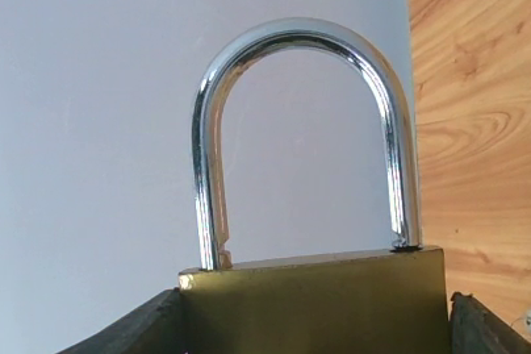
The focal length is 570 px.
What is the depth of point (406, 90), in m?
0.664
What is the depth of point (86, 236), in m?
0.574
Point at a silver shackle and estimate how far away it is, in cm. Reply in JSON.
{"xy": [280, 34], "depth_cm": 13.6}
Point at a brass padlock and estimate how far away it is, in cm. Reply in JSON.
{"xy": [318, 329], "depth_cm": 13.7}
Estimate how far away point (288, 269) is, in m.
0.136
